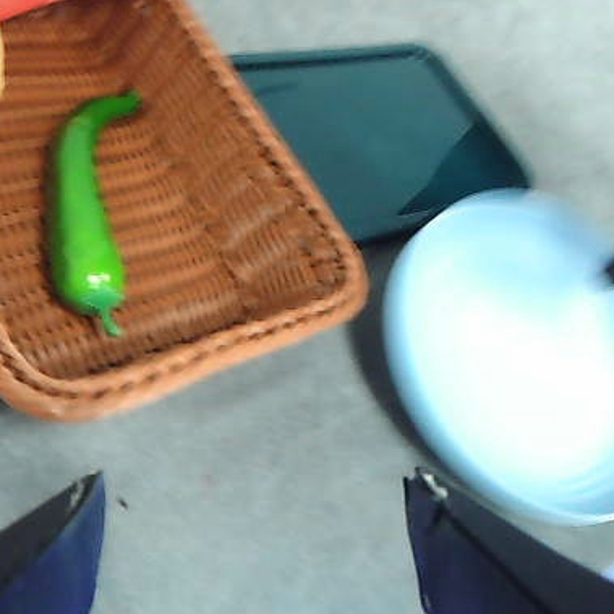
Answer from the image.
### Which horizontal direction in the frame leads the slim glossy green pepper to the brown woven wicker basket @ (263, 200)?
right

### Moving 17 centimeters along the pointing direction, do the gripper's fingertips overshoot the slim glossy green pepper?
nope

### Moving the gripper 20 centimeters ahead, are its fingertips left short of the brown woven wicker basket @ (263, 200)?
yep

